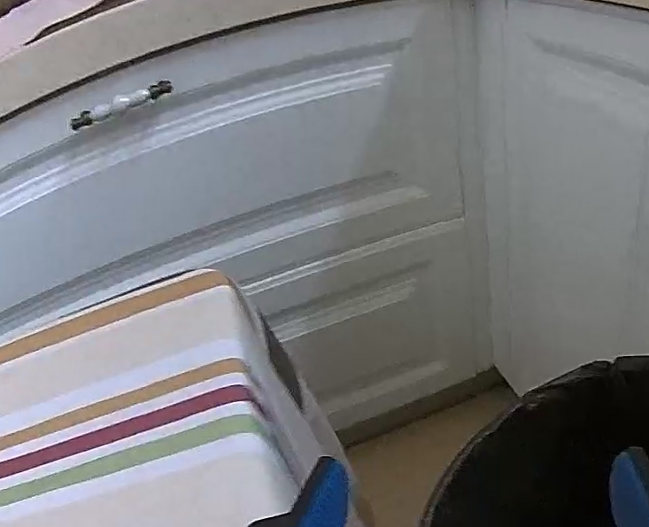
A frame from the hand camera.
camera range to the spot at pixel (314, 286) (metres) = 0.745
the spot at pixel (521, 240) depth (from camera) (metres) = 0.669
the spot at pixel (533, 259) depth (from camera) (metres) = 0.652
